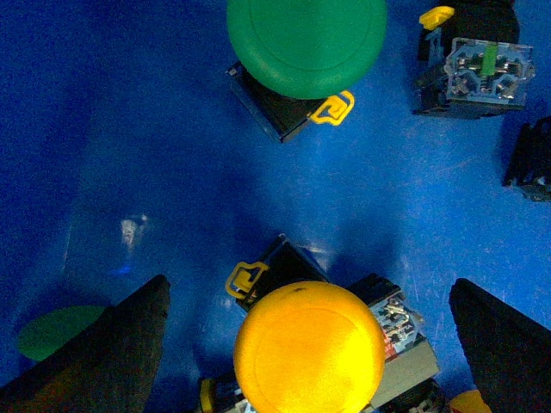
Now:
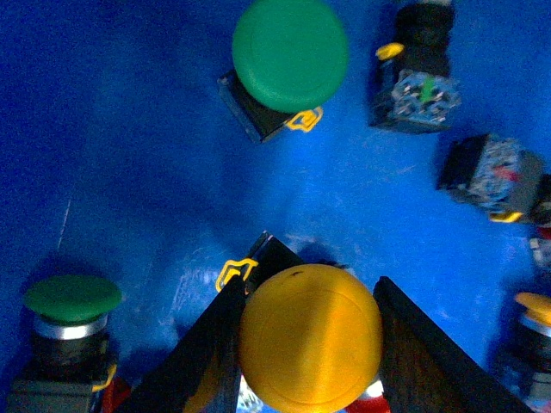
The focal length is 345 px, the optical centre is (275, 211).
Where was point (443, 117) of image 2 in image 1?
[512, 94]
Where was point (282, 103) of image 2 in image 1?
[297, 88]
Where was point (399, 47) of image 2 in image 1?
[450, 10]
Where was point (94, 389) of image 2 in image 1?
out of view
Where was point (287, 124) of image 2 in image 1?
[311, 117]
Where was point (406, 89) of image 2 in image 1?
[462, 61]
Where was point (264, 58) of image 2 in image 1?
[269, 30]
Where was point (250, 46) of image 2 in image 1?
[249, 15]
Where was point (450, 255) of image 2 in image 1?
[526, 265]
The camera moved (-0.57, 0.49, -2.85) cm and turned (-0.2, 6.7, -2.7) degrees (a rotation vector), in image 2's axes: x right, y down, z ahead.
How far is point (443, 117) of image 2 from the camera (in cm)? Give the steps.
Match in image 1: (512, 94)
Lens distortion: small
Corrected for the turn = (512, 94) rotated by (0.2, -6.7, 2.7) degrees = (462, 110)
Parallax in x = 462 - 443 = 19 px
Pixels from centre = 462 - 275 = 187 px
Depth = (focal length * move right - pixels from centre * move ahead) / parallax = (345 * (-0.57) - 187 * (-2.85)) / 19 = (-196.65 - (-532.95)) / 19 = 336.3 / 19 = 17.7 cm
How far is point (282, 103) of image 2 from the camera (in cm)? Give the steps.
Match in image 1: (297, 88)
Lens distortion: small
Corrected for the turn = (297, 88) rotated by (0.2, -6.7, 2.7) degrees = (262, 87)
Parallax in x = 262 - 282 = -20 px
Pixels from centre = 262 - 275 = -13 px
Depth = (focal length * move right - pixels from centre * move ahead) / parallax = (345 * (-0.57) - (-13) * (-2.85)) / (-20) = (-196.65 - 37.05) / (-20) = -233.7 / (-20) = 11.7 cm
